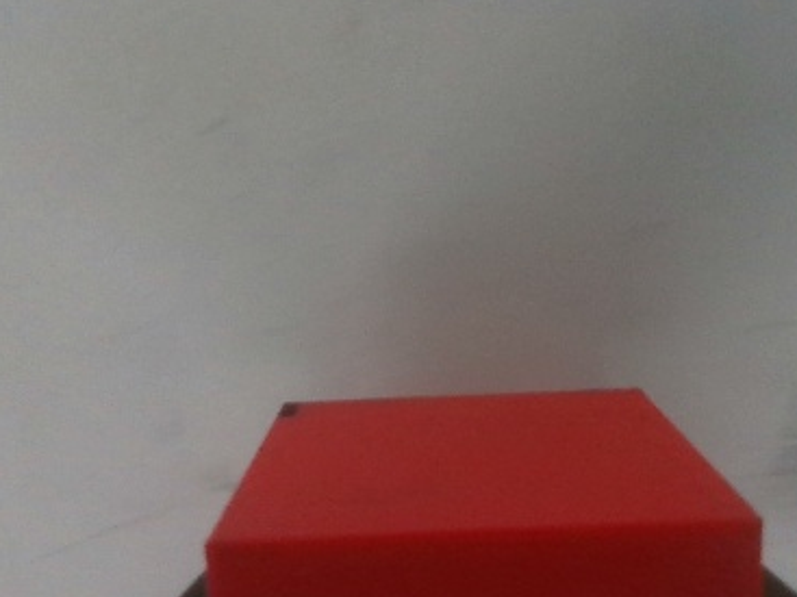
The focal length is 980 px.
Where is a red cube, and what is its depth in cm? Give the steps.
Pixel: (483, 552)
Edge pixels: (209, 580), (761, 580)
Size in pixels = 761 − 209 = 552 px
Physical size ≈ 5.4 cm
Distance from the camera = focal length × physical size / size in pixels = 980 × 5.4 / 552 = 9.6 cm
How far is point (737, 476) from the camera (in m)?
0.167
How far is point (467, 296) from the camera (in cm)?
15.8
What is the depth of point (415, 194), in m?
0.154
